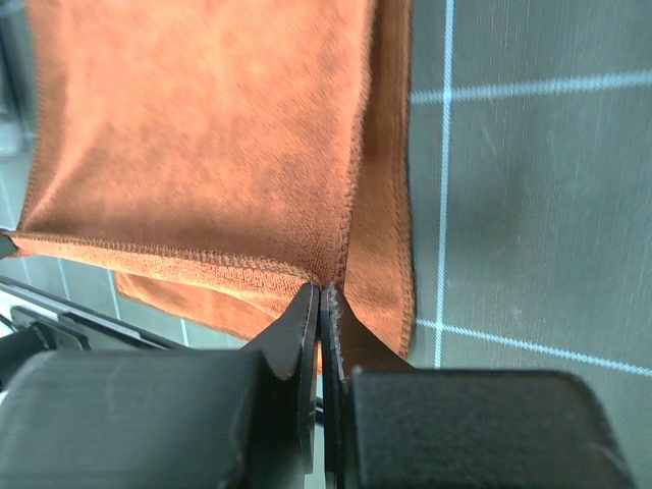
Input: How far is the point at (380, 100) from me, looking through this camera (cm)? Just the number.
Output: 18.2
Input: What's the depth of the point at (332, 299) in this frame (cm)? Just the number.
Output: 12.2
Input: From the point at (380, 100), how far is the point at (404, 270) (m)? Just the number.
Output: 0.082
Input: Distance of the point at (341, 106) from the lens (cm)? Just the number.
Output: 19.1
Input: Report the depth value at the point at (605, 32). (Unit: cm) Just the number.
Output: 13.4
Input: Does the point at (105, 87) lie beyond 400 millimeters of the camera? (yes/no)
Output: no
